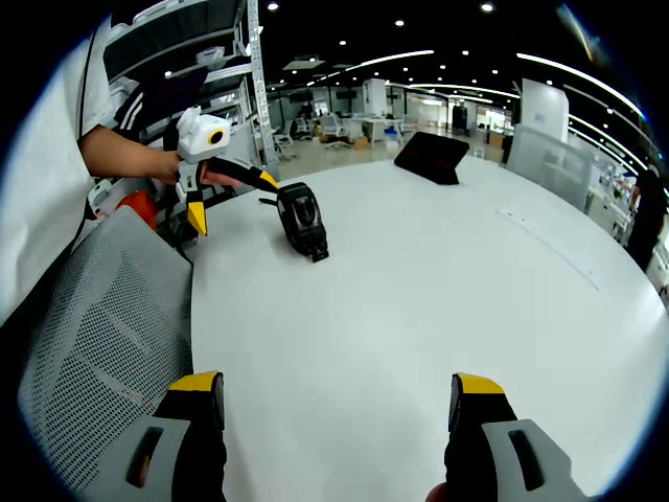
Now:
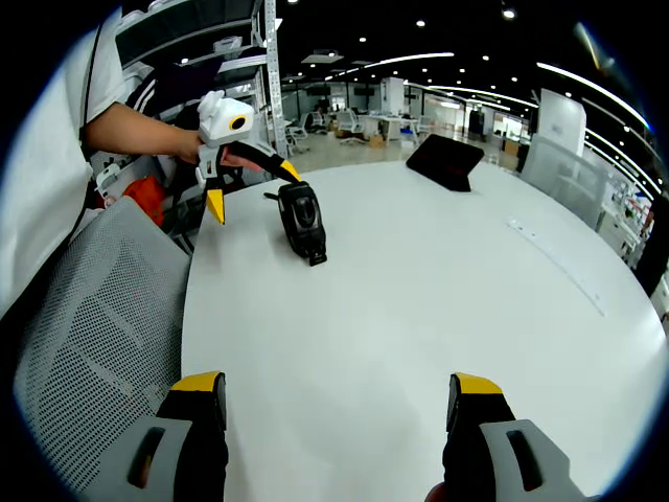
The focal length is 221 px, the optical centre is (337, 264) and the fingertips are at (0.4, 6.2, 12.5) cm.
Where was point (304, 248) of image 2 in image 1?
[306, 246]
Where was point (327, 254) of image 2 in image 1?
[329, 251]
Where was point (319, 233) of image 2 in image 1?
[319, 231]
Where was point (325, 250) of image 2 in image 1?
[327, 247]
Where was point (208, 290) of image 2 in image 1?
[212, 294]
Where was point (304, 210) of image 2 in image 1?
[305, 209]
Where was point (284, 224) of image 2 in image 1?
[284, 224]
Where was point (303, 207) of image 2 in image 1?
[303, 206]
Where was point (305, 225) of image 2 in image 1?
[306, 223]
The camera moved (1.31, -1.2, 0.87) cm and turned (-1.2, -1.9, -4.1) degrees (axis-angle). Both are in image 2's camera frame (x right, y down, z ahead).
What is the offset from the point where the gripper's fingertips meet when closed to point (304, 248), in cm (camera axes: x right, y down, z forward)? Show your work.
In image 1: (306, 246)
Lens distortion: small
Without the rotation = (306, 246) rotated by (1.2, 1.9, 4.1) degrees = (315, 240)
Disparity in x = 315 - 304 = 11 px
Pixels from centre = 315 - 337 = -22 px
Depth = (focal length * move right - pixels from centre * move ahead) / disparity = (221 * 1.31 - (-22) * 0.87) / 11 = (289.51 - (-19.14)) / 11 = 308.65 / 11 = 28.1 cm
Right of the camera = (x - centre x) * depth / focal length = (304 - 337) * 28.1 / 221 = -4.2 cm
Down from the camera = (y - centre y) * depth / focal length = (248 - 264) * 28.1 / 221 = -2.0 cm
Offset = (right, down, depth) - fingertips = (-4.2, -2.0, 28.1) - (0.4, 6.2, 12.5) = (-4.6, -8.2, 15.6) cm
Would closing now pinch that exact spot? no
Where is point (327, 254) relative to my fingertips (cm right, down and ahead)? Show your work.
In image 1: (329, 251)
Lens distortion: small
Without the rotation = (329, 251) rotated by (1.2, 1.9, 4.1) degrees = (337, 246)
Disparity in x = 337 - 327 = 10 px
Pixels from centre = 337 - 337 = 0 px
Depth = (focal length * move right - pixels from centre * move ahead) / disparity = (221 * 1.31 - 0 * 0.87) / 10 = (289.51 - 0) / 10 = 289.51 / 10 = 29.0 cm
Right of the camera = (x - centre x) * depth / focal length = (327 - 337) * 29.0 / 221 = -1.3 cm
Down from the camera = (y - centre y) * depth / focal length = (254 - 264) * 29.0 / 221 = -1.3 cm
Offset = (right, down, depth) - fingertips = (-1.3, -1.3, 29.0) - (0.4, 6.2, 12.5) = (-1.7, -7.5, 16.5) cm
Would closing now pinch that exact spot? no
